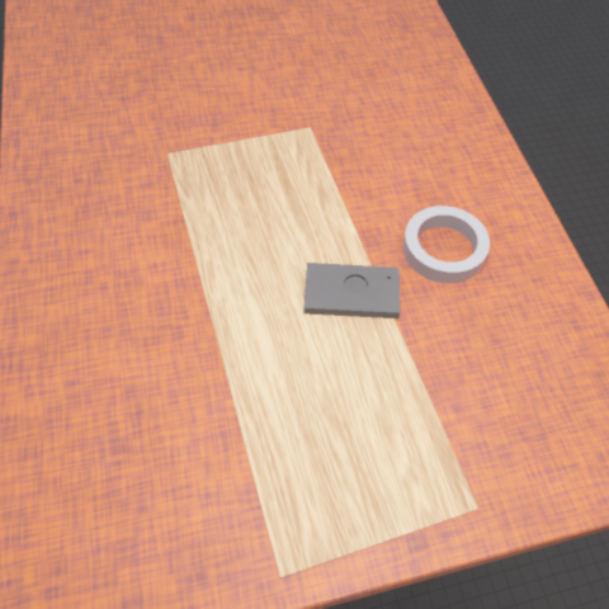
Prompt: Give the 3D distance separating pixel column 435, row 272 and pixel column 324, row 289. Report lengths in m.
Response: 0.14 metres

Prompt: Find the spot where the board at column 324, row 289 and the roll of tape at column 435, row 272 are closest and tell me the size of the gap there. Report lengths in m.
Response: 0.02 metres

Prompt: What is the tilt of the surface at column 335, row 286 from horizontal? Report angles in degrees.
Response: 0 degrees

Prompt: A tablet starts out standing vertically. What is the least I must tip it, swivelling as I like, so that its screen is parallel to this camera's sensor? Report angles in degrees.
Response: 57 degrees

